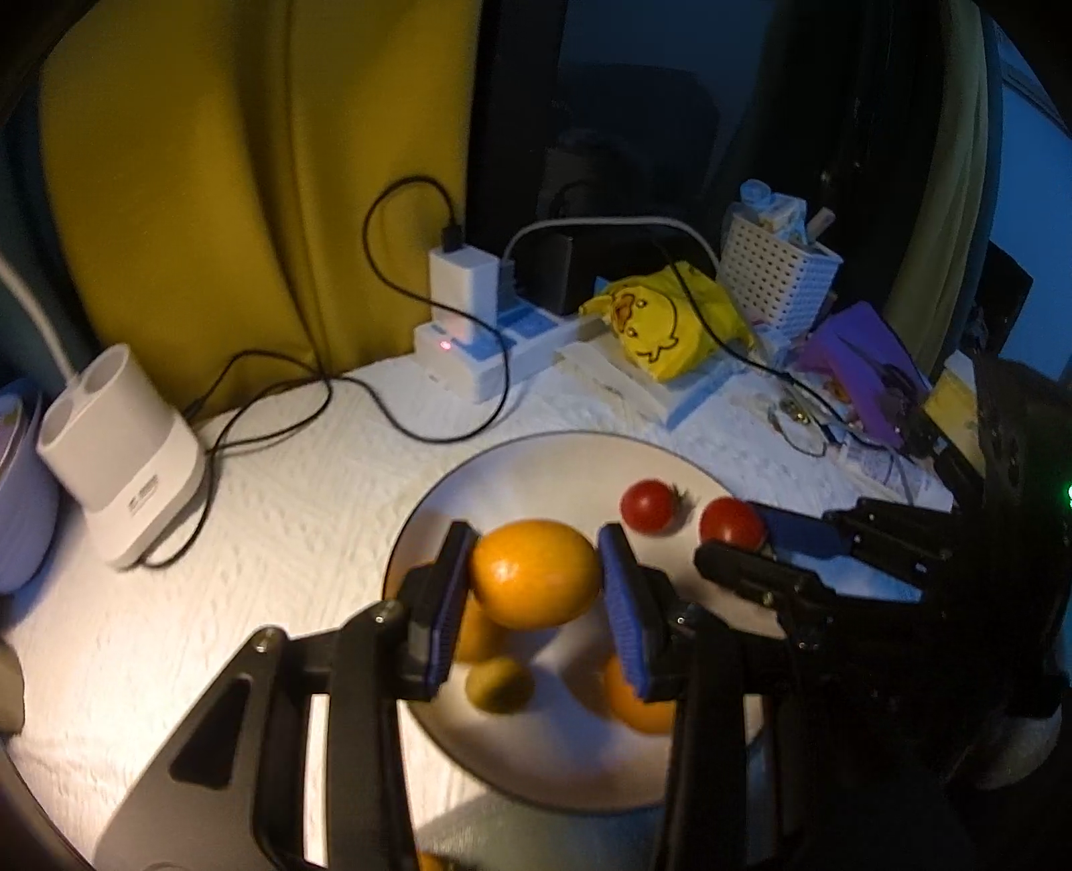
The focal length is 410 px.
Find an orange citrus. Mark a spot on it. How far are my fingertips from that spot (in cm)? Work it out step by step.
Where the fingertips would meet: at (532, 541), depth ≈ 13.1 cm
Orange citrus: at (534, 569), depth ≈ 9.9 cm
Ahead = object depth − fingertip depth = 9.9 − 13.1 = -3.2 cm
Right of the fingertips ≈ 0.0 cm
Down from the fingertips ≈ -0.1 cm
Distance = √(ahead² + right² + down²) = √((-3.2)² + 0.0² + (-0.1)²) = 3.2 cm
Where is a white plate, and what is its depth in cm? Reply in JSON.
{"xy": [556, 754], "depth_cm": 12.2}
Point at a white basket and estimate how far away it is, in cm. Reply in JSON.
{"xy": [779, 283], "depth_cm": 31.0}
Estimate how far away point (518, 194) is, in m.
0.306
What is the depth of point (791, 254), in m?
0.286
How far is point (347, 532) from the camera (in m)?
0.188
